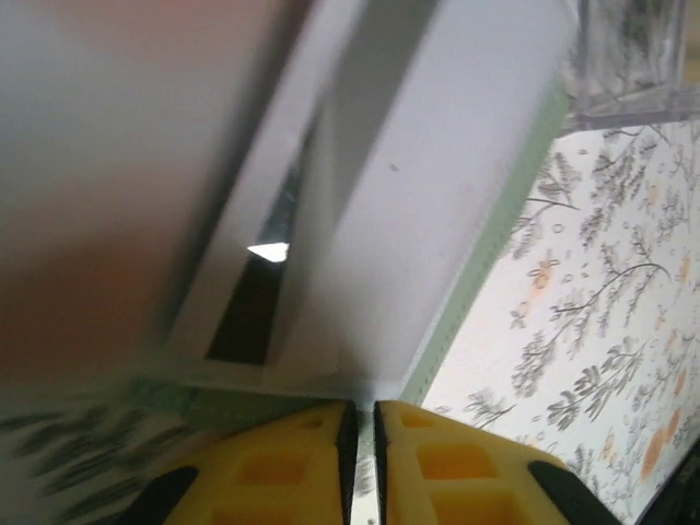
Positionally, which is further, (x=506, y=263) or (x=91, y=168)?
(x=506, y=263)

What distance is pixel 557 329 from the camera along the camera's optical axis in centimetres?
15.9

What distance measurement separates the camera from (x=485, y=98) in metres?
0.106

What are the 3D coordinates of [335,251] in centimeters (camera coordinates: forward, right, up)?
(8.4, -0.4, 0.2)

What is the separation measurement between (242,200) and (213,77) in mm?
19

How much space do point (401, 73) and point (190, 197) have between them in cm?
5.0

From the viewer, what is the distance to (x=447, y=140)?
100 millimetres

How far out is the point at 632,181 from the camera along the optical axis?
0.577 feet

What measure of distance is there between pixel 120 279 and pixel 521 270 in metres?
0.112

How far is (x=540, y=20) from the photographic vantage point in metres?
0.114

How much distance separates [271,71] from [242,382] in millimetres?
54

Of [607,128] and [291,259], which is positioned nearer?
[291,259]

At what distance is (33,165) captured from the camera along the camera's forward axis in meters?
0.053

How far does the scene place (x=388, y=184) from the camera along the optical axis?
9.1 cm

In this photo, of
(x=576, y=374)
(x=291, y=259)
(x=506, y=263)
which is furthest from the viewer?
(x=576, y=374)

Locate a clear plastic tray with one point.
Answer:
[634, 66]

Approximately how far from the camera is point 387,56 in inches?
3.31

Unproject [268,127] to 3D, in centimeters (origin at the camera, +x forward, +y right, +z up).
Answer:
(7.2, -1.4, 2.3)
